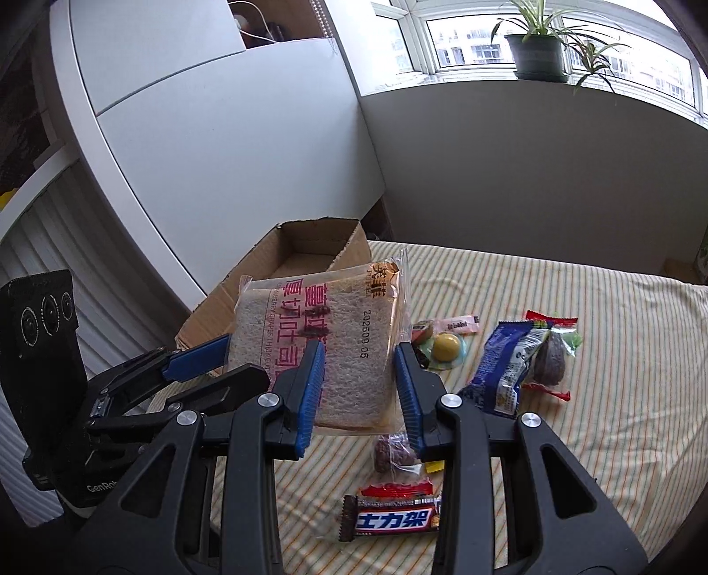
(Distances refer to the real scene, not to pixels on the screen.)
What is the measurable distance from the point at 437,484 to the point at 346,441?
0.299 feet

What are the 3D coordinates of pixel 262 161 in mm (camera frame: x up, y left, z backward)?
(215, 167, -444)

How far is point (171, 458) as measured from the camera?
0.160 ft

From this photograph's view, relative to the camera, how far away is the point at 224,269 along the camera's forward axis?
1.368 ft

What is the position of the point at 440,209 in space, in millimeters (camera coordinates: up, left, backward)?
(208, -259, -774)

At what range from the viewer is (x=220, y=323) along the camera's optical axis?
1.119 ft

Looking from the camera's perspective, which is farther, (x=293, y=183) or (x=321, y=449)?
(x=293, y=183)

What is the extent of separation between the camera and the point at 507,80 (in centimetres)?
41.8

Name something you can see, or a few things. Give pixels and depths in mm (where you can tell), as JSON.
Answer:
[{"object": "blue packet", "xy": [505, 367], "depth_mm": 188}, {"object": "cardboard box", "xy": [310, 248], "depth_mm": 440}, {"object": "red-edged wrapper", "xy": [551, 358], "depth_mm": 174}, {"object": "striped tablecloth", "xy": [598, 442]}, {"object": "yellow jelly cup", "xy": [447, 347], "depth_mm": 238}]

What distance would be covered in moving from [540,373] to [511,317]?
8.2 cm

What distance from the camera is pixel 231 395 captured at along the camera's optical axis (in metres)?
0.107

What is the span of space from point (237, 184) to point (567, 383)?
0.524 m

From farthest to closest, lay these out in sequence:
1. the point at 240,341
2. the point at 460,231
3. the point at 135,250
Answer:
1. the point at 460,231
2. the point at 135,250
3. the point at 240,341

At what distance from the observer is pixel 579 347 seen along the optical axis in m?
0.193

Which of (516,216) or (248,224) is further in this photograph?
(516,216)

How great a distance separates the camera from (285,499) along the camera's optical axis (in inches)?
7.11

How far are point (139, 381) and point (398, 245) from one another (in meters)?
0.354

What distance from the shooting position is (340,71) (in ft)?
1.824
